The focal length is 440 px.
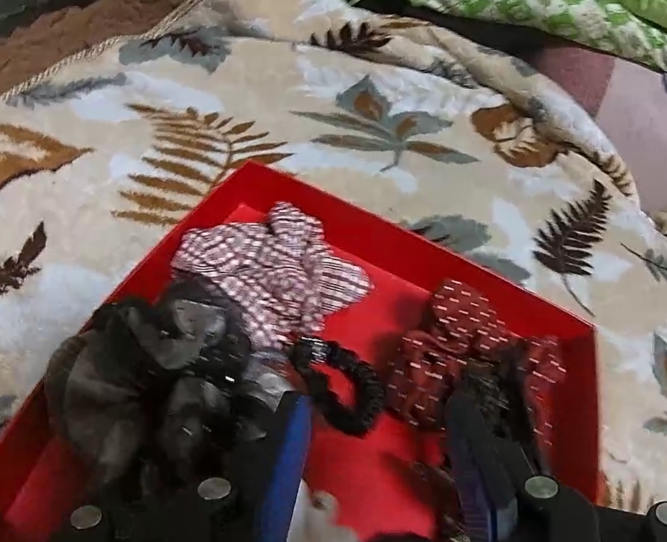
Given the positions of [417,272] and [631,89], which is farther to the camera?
[631,89]

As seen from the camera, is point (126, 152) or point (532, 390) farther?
point (126, 152)

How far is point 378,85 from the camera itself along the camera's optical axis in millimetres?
435

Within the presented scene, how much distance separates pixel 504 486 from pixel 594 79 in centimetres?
56.1

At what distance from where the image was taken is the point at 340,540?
0.411 feet

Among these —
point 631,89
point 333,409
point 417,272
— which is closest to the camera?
point 333,409

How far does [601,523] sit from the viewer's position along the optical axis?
58 mm

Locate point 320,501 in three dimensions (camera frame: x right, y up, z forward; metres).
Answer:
(-0.006, -0.077, 0.134)

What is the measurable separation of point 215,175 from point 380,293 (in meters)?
0.137

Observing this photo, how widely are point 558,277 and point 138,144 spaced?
1.094ft

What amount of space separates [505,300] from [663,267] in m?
0.275

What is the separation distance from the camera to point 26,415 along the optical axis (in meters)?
0.129

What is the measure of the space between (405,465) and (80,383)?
5.48 inches

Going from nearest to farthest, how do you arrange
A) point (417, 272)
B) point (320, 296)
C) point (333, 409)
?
1. point (333, 409)
2. point (320, 296)
3. point (417, 272)

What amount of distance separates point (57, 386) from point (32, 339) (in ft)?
0.242

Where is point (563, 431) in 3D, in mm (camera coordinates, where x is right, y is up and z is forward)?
(124, -87, 205)

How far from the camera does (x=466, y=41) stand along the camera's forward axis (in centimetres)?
46.9

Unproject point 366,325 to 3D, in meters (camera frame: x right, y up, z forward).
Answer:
(0.017, -0.029, 0.233)

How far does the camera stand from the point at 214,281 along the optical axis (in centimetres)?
19.4

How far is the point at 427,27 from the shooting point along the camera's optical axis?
0.467 m

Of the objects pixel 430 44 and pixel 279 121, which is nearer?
pixel 279 121

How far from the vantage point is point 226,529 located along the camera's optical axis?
71 millimetres

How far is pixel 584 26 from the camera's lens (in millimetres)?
421
